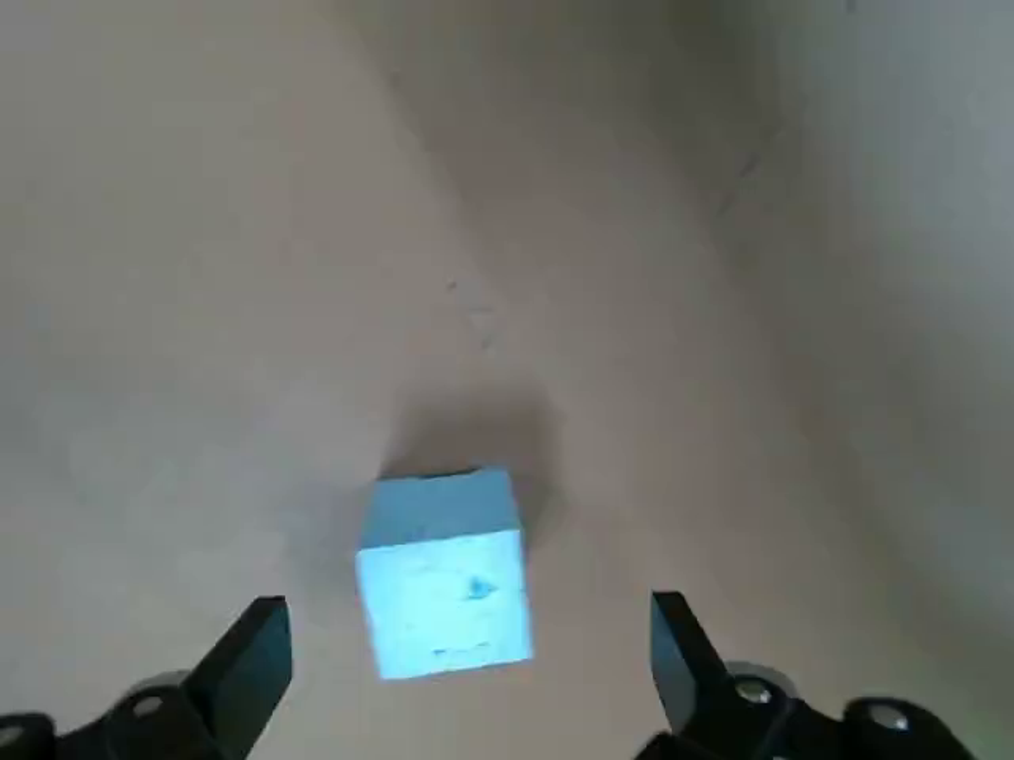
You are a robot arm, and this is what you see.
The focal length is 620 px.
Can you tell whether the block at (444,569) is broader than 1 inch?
yes
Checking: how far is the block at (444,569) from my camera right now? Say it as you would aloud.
nine inches
